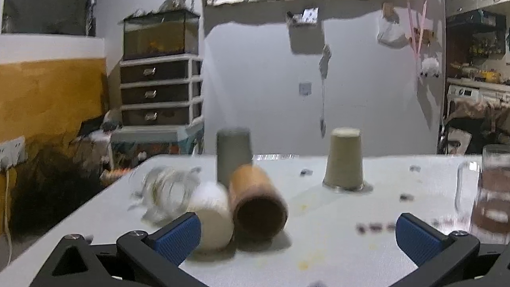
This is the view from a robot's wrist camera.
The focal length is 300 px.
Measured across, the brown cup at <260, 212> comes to 67 millimeters.
